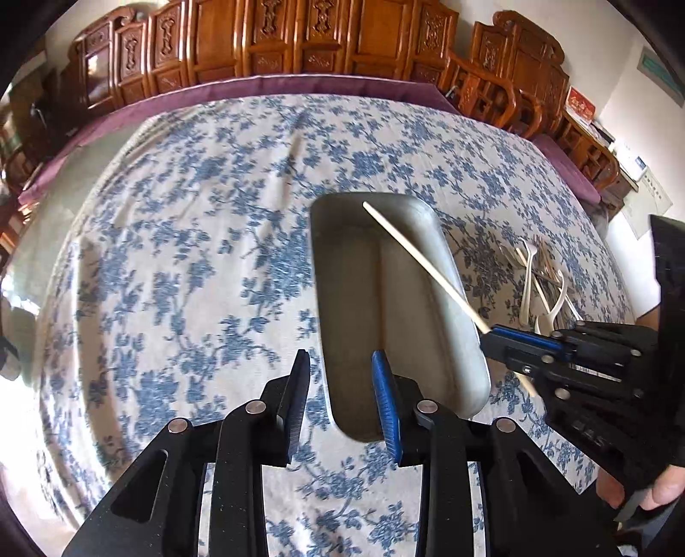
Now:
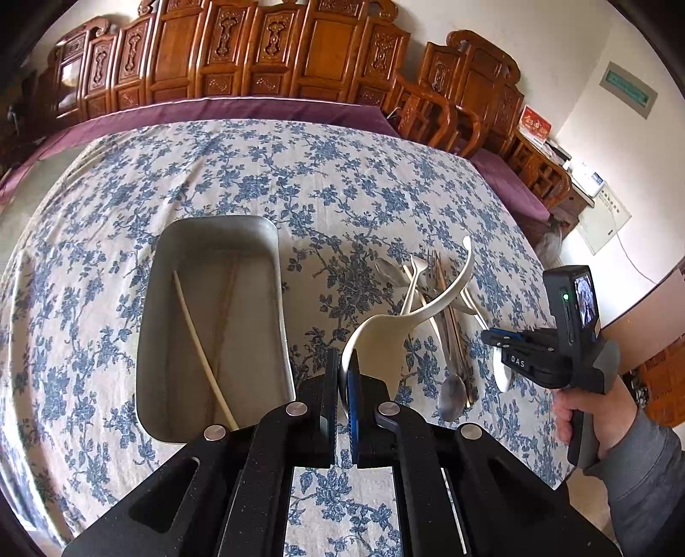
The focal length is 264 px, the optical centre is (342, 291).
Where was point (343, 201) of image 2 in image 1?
[454, 182]
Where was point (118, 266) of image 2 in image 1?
[230, 245]
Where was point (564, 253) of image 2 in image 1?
[611, 235]
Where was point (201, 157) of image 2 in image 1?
[296, 130]
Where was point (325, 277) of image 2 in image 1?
[461, 257]
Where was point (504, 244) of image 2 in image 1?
[578, 229]
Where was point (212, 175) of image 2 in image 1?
[317, 149]
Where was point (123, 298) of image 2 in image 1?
[248, 282]
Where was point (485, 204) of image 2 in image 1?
[558, 189]
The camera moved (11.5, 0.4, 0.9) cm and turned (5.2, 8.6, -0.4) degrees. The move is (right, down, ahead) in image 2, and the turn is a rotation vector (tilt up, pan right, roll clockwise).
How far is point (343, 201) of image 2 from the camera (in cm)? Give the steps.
Match in image 1: (454, 182)
Lens distortion: too large to triangulate
Depth ~ 38.3 cm
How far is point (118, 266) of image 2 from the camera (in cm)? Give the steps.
Match in image 1: (230, 245)
Lens distortion: too large to triangulate
Depth ~ 23.3 cm
